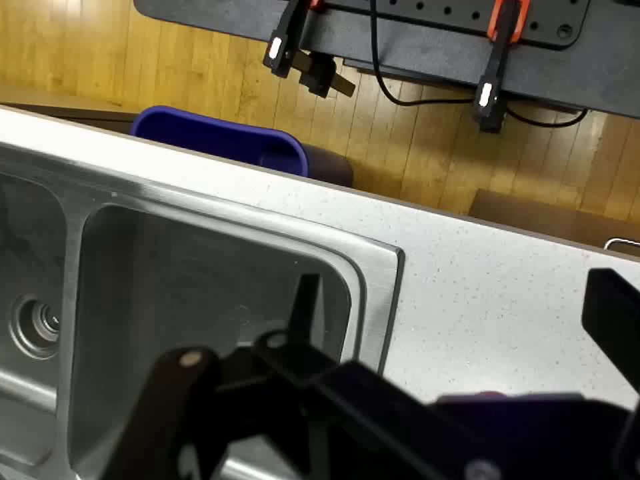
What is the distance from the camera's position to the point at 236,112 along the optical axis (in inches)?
56.49

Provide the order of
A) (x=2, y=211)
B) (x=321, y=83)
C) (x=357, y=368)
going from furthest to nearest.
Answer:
(x=2, y=211) → (x=321, y=83) → (x=357, y=368)

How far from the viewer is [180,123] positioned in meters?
1.102

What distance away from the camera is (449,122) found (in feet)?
4.272

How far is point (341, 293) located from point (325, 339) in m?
0.056

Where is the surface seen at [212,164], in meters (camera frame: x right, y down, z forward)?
(-0.116, -0.082, 0.543)

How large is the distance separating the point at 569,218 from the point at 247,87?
37.32 inches

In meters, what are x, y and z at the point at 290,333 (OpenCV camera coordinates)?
(-0.007, 0.023, 0.122)

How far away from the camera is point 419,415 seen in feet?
0.273

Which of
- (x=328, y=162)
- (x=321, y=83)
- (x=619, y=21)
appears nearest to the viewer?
(x=619, y=21)

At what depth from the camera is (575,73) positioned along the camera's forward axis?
1.494 feet

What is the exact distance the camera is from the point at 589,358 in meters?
0.458

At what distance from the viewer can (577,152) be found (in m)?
1.230

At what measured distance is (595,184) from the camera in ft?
4.050

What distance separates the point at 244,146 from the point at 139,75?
0.601 metres

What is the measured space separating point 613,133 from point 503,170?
11.15 inches

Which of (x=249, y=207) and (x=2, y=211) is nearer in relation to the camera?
(x=249, y=207)

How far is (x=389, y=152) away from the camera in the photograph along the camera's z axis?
1362 mm

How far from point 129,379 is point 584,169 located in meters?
1.157

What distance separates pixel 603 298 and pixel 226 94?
1403 millimetres

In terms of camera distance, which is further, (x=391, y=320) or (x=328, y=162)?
(x=328, y=162)

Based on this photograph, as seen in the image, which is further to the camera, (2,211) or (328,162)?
(328,162)

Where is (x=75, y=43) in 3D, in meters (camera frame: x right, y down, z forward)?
(-0.735, -0.597, 1.552)
